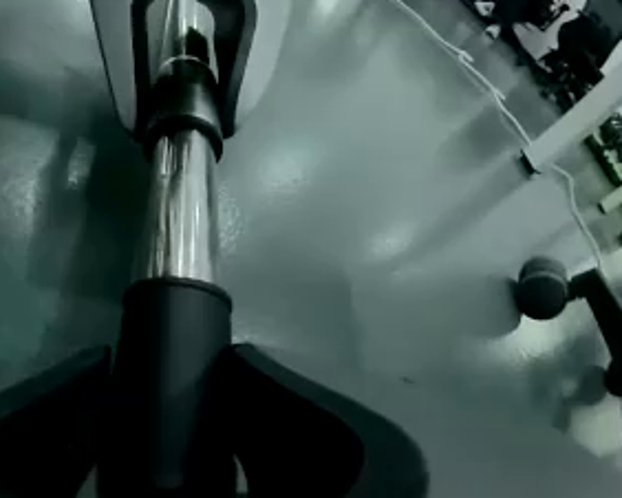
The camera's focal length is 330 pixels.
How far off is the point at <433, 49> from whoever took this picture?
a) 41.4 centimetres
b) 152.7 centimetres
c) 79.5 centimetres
c) 79.5 centimetres
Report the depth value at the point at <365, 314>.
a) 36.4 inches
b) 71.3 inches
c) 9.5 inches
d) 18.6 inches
c) 9.5 inches
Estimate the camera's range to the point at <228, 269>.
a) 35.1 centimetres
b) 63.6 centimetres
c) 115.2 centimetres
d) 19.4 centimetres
d) 19.4 centimetres
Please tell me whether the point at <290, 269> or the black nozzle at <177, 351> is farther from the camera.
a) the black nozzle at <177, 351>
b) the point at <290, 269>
b) the point at <290, 269>
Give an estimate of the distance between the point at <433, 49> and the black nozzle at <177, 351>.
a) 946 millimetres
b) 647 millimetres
a) 946 millimetres
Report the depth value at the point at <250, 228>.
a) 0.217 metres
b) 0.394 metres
a) 0.217 metres
